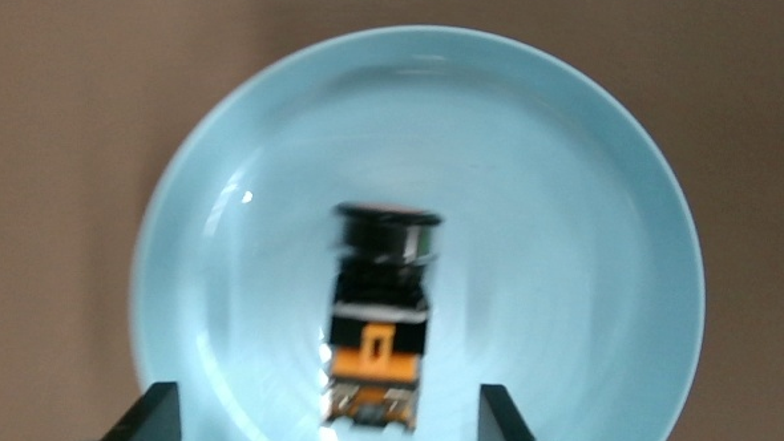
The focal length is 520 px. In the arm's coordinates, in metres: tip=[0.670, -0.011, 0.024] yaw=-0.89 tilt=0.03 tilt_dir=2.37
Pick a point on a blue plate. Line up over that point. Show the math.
Blue plate: at (566, 283)
Going straight down, the gripper lands at: (330, 414)
Gap right in the image: about 0.082 m
Gap up in the image: about 0.036 m
Image right, in the arm's axes = (cos(yaw), sin(yaw)) = (cos(-0.89), sin(-0.89)) = (0.629, -0.777)
Image up, in the arm's axes = (-sin(yaw), cos(yaw)) = (0.777, 0.629)
Move = gap right * image right + gap up * image up = 0.082 * (0.629, -0.777) + 0.036 * (0.777, 0.629) = (0.080, -0.041) m
New position = tip + move = (0.670, -0.011) + (0.080, -0.041) = (0.750, -0.052) m
Distance to move = sqrt(0.080^2 + (-0.041)^2) = 0.090 m
Lined up already (within 0.02 m)? 0.090 >= 0.02, so no
